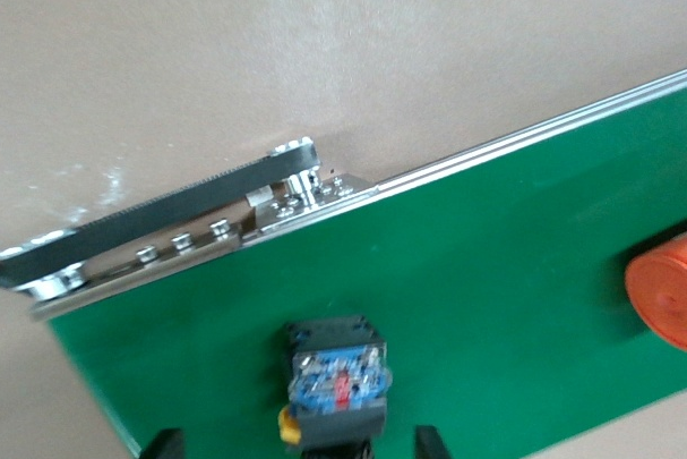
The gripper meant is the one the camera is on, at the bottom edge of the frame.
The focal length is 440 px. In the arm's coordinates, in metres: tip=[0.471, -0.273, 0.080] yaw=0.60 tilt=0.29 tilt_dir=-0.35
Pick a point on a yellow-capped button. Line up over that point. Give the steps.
Yellow-capped button: at (336, 388)
Going straight down, the gripper lands at: (300, 440)
Offset right in the image ≈ 0.014 m
Offset up in the image ≈ 0.023 m
Image right, in the arm's axes = (cos(yaw), sin(yaw)) = (cos(0.60), sin(0.60)) = (0.825, 0.565)
Image up, in the arm's axes = (-sin(yaw), cos(yaw)) = (-0.565, 0.825)
Move = offset right × image right + offset up × image up = 0.014 × (0.825, 0.565) + 0.023 × (-0.565, 0.825) = (-0.001, 0.027) m
Target = tip + move = (0.471, -0.273) + (-0.001, 0.027) = (0.470, -0.246) m
Distance to move = √((-0.001)² + 0.027²) = 0.027 m
Already lined up (within 0.02 m)? 0.027 ≥ 0.02, so no
